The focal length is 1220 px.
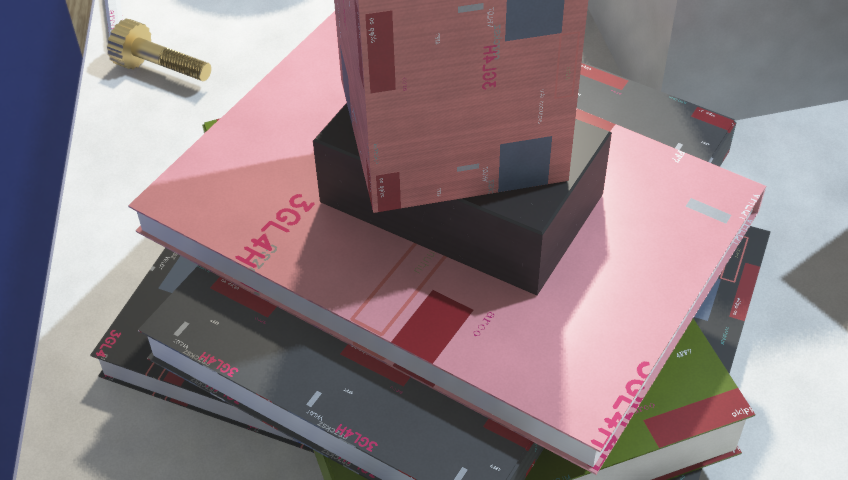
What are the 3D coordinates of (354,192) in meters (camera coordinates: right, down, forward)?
(-0.025, -0.017, 0.443)

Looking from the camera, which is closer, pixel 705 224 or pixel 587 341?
pixel 587 341

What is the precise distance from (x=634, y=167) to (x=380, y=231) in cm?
10.2

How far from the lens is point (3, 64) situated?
1165mm

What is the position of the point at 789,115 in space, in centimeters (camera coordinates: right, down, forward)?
(17.8, -6.1, 59.6)

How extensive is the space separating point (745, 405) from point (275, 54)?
313 millimetres

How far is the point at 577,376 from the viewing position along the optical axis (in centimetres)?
40.7

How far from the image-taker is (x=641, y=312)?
424mm

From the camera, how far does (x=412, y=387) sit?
42.4 cm

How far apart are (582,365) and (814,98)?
25.6cm

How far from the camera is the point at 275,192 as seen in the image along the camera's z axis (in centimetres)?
46.3

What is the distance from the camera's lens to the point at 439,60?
0.364 metres

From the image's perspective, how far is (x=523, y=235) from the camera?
409 mm

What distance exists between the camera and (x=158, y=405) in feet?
1.619

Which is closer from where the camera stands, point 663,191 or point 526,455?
point 526,455

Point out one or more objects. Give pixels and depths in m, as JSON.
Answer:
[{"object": "bolt", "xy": [140, 48], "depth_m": 0.612}]

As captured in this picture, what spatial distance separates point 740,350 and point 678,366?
68 millimetres

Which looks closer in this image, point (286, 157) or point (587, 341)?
point (587, 341)
